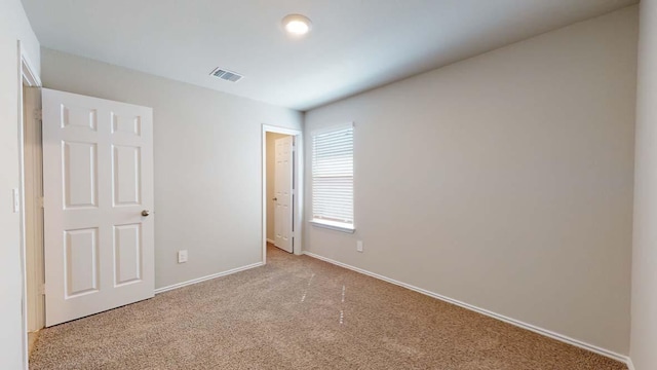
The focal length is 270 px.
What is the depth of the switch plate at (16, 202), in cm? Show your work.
Edges: (15, 188), (16, 212)
Real size ≈ 13.9 cm
Size in the image = √((16 - 15)² + (212 - 188)²) = 24 px
Depth = focal length · real size / size in the image = 270 · 13.9 / 24 = 156.4 cm
